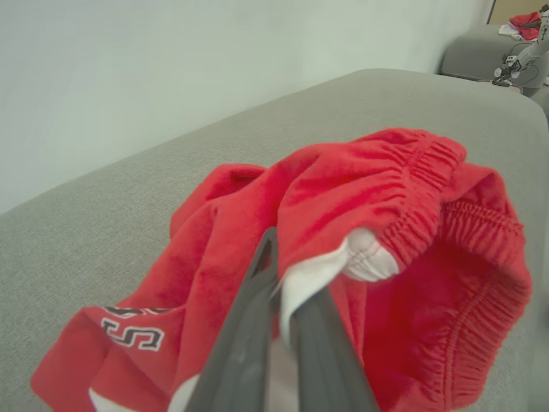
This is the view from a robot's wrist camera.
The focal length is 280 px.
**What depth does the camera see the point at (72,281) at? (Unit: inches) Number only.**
7.4

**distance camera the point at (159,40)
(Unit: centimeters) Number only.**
41.2

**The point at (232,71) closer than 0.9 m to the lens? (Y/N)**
Y

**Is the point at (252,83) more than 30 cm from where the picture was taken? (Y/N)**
Y

